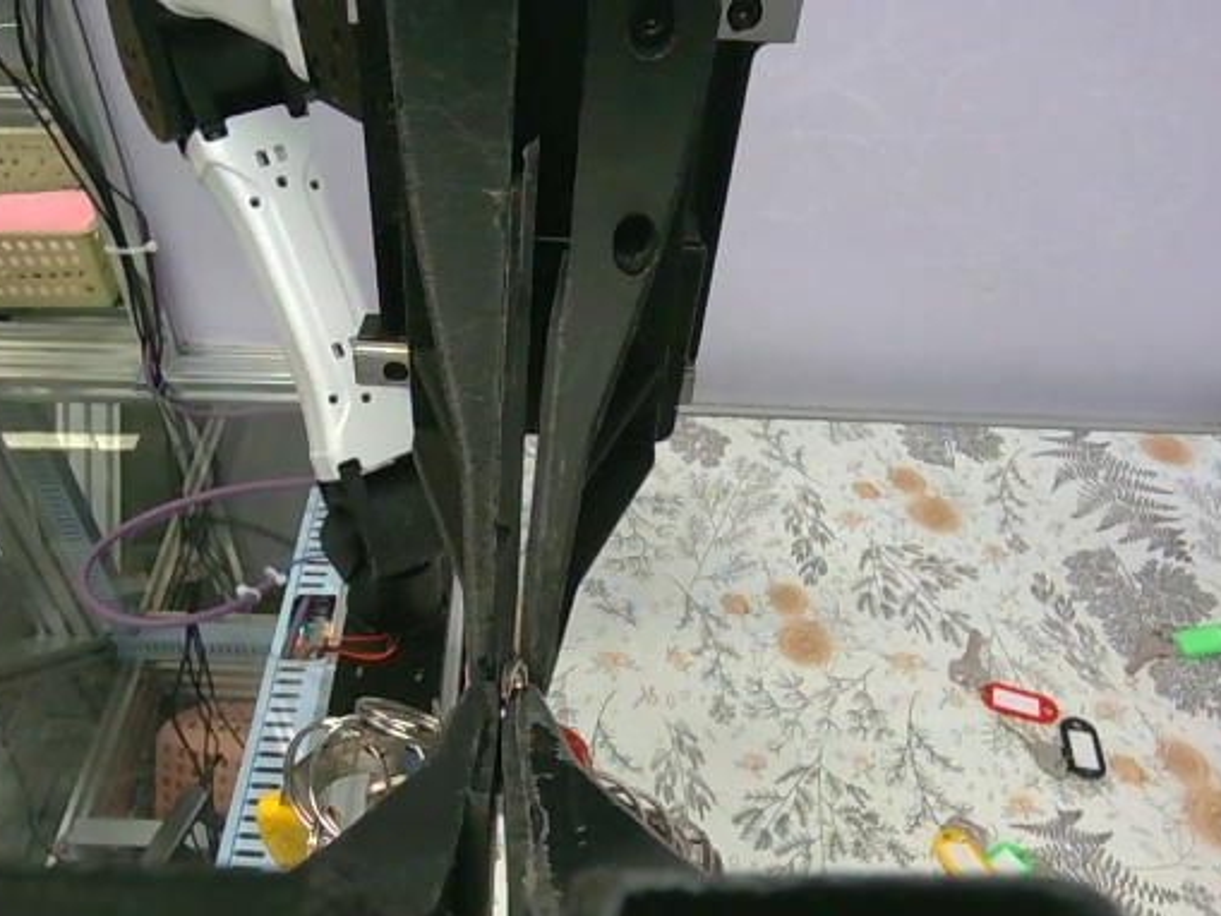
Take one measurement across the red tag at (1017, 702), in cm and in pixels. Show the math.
Real size ≈ 5.0 cm
Edges: (981, 693), (1057, 713)
Size in the image = √((1057 − 981)² + (713 − 693)²) = 79 px
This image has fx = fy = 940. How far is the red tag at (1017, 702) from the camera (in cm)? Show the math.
Depth = focal length × real size ÷ size in the image = 940 × 5.0 ÷ 79 = 59.5 cm
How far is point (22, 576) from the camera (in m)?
0.681
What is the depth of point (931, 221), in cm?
74.1
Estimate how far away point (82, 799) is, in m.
0.562
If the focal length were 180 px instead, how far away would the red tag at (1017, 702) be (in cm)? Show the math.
Depth = focal length × real size ÷ size in the image = 180 × 5.0 ÷ 79 = 11.4 cm
